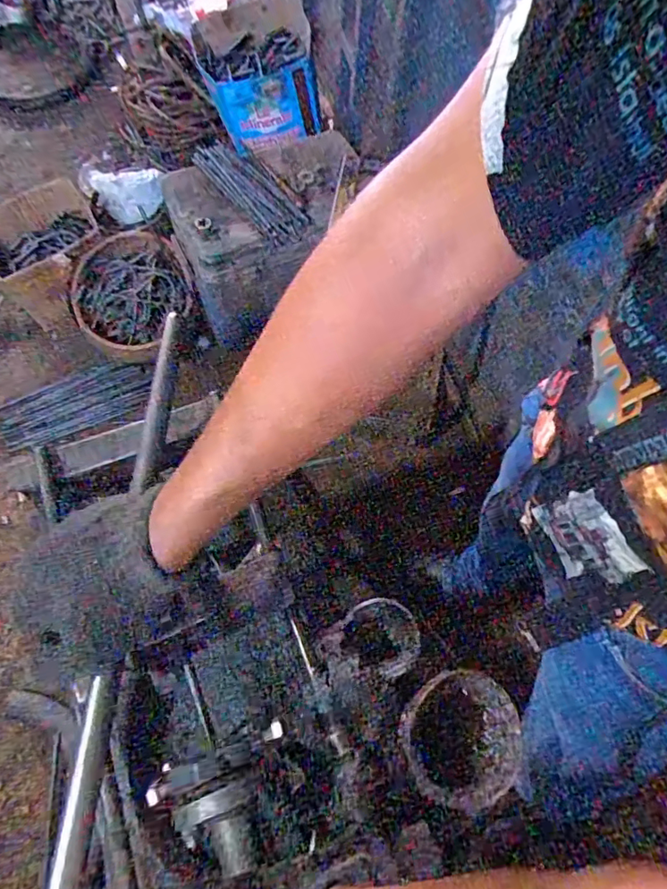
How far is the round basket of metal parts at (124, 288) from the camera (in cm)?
142.9
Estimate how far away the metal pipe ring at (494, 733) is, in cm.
53.8
